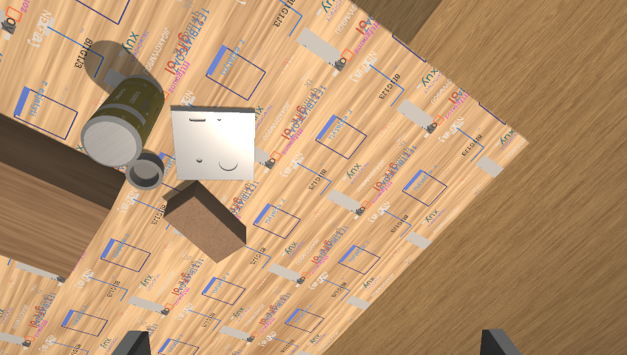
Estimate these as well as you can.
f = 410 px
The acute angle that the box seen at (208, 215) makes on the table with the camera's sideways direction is 56 deg.
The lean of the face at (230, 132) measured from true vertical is 90 deg.
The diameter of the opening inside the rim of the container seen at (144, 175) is 3.6 cm.
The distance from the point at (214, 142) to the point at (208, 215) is 9.8 cm.
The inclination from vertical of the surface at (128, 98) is 0 deg.
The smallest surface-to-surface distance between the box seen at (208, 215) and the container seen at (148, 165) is 3.1 cm.
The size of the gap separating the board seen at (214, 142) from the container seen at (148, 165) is 1.6 cm.
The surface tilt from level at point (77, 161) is 90 deg.
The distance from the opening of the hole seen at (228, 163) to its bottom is 0.3 cm.
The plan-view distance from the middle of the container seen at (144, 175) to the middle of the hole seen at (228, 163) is 10.6 cm.
